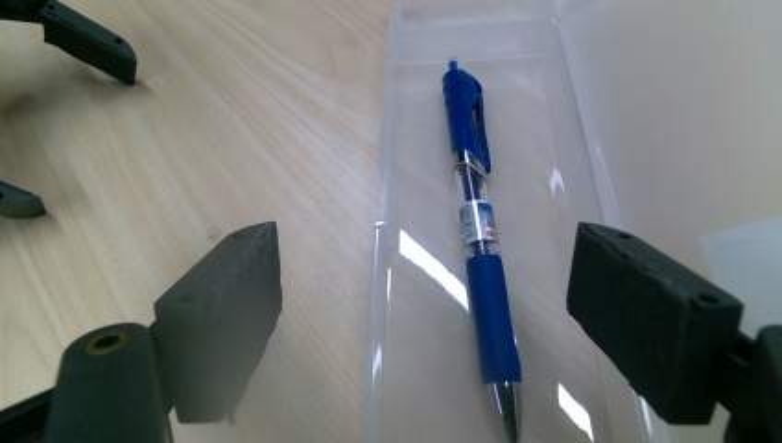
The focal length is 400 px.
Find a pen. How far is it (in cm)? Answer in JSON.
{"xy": [498, 355], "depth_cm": 11.6}
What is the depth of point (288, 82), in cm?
19.7
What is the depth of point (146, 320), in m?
0.146
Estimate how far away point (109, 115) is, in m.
0.200
